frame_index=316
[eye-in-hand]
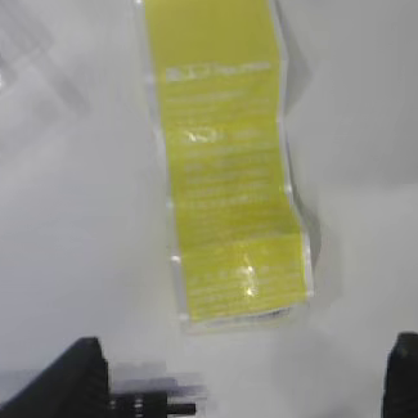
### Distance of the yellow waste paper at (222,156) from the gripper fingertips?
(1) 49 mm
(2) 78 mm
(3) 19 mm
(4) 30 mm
(2)

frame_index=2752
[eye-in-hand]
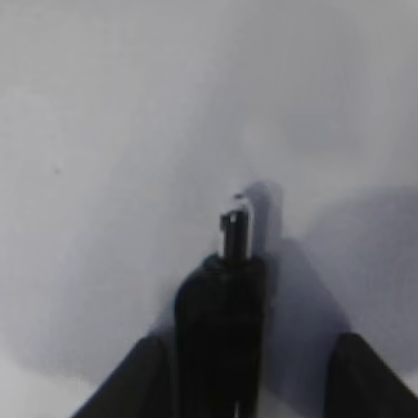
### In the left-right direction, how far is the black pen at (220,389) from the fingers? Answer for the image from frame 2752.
4 mm to the left

